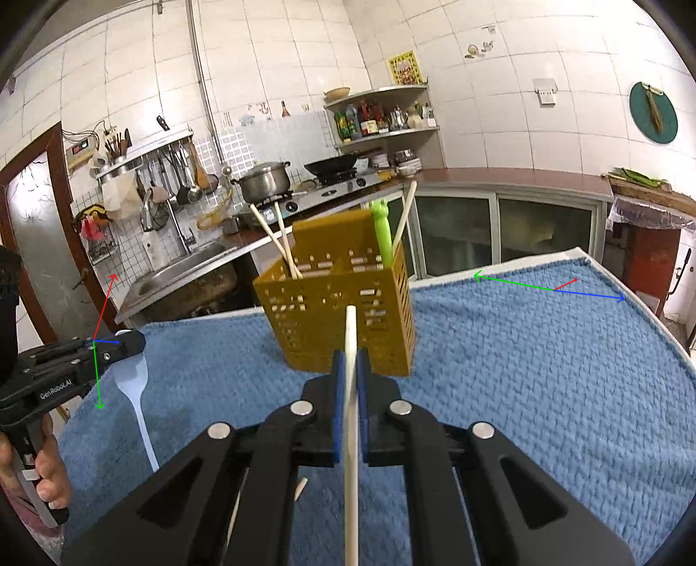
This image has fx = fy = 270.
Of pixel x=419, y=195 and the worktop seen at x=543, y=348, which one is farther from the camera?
pixel x=419, y=195
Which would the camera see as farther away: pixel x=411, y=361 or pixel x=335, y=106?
pixel x=335, y=106
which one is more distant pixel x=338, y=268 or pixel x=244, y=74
pixel x=244, y=74
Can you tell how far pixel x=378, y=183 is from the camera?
1494 mm
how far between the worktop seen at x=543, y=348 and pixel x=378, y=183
1422 mm
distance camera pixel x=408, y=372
276 mm
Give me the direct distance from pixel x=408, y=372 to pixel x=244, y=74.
1852 mm
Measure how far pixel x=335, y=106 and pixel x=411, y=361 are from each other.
1886 mm
